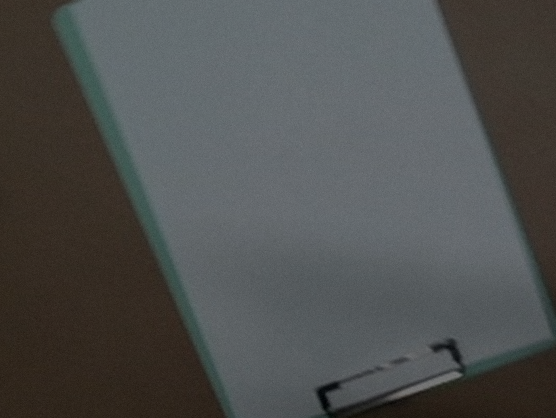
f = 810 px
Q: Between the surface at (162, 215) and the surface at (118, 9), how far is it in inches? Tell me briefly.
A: I get 5.1 inches.
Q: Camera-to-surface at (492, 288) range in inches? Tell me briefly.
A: About 19.2 inches.
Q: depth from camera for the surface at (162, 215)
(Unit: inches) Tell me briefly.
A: Its depth is about 21.0 inches.
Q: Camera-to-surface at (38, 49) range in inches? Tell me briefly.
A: Depth: 21.4 inches.
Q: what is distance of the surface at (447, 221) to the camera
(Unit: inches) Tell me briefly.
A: Estimated at 19.4 inches.
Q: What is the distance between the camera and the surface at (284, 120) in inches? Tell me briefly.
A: Estimated at 20.1 inches.
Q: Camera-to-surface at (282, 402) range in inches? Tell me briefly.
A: The surface at (282, 402) sits about 20.5 inches away.
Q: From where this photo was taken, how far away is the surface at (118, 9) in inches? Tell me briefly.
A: The depth is 20.9 inches.
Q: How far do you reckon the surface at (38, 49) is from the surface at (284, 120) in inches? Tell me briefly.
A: Straight line: 6.5 inches.
